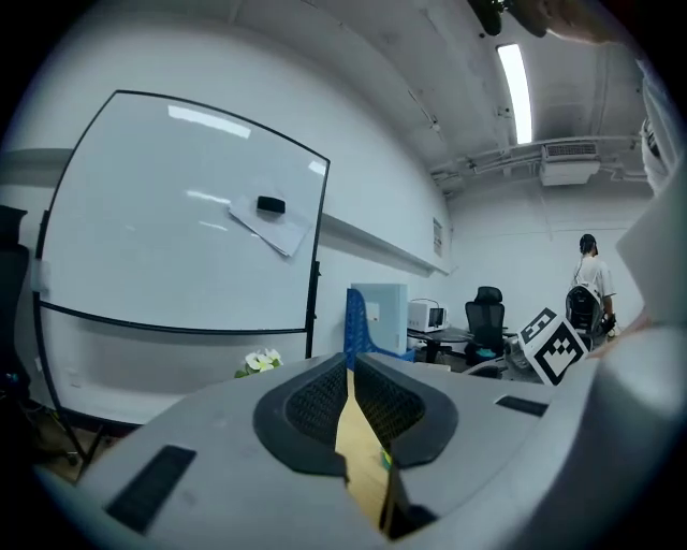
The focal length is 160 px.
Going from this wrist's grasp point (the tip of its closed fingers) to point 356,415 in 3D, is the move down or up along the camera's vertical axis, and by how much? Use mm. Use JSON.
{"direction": "down", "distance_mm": 281}

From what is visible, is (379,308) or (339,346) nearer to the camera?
(379,308)

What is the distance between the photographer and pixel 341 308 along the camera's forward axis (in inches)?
47.96

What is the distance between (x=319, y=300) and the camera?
3.574 feet

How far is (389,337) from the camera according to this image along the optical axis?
44.4cm

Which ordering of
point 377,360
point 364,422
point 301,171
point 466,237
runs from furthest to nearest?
1. point 466,237
2. point 301,171
3. point 364,422
4. point 377,360

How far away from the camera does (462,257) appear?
100.55 inches

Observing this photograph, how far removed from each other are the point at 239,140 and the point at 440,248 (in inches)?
105.19

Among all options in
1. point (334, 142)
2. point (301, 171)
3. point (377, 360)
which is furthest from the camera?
point (334, 142)

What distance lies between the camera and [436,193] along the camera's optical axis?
7.732 ft

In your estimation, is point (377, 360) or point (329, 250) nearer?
point (377, 360)

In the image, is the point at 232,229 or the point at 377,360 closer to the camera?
the point at 377,360

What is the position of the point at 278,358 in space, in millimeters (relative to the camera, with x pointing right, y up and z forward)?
(-156, -193, 338)

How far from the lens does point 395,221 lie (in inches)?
57.05

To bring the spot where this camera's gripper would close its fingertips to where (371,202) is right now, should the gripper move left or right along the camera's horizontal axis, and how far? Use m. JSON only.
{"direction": "right", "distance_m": 0.203}

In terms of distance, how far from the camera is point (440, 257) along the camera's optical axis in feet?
7.62

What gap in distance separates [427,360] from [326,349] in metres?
0.84

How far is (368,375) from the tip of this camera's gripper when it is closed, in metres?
0.02

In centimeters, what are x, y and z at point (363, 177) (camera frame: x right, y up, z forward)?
(14.0, 77.7, 117.2)

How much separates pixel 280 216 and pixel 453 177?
296.0 cm

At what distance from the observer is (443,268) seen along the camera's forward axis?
2411mm

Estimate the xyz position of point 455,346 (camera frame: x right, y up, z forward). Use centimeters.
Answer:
(186.7, -120.8, 232.4)

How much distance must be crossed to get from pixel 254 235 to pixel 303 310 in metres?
0.37

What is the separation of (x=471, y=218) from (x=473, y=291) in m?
1.34

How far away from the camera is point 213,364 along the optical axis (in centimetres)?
63.9

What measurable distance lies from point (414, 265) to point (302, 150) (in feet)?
5.93

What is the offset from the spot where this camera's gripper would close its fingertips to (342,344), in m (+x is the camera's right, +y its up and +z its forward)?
(-0.029, -0.488, 1.107)
